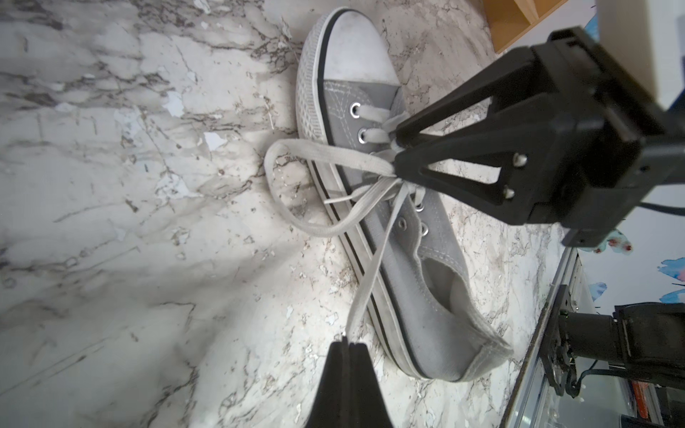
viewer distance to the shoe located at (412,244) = 15.0 centimetres.
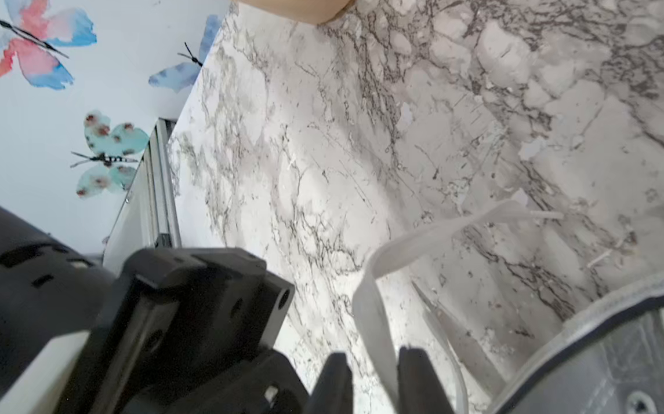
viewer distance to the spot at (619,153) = 14.3 centimetres.
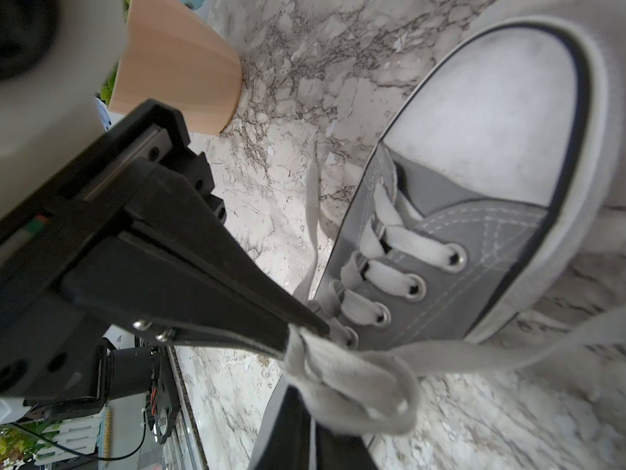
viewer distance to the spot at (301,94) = 23.8 centimetres.
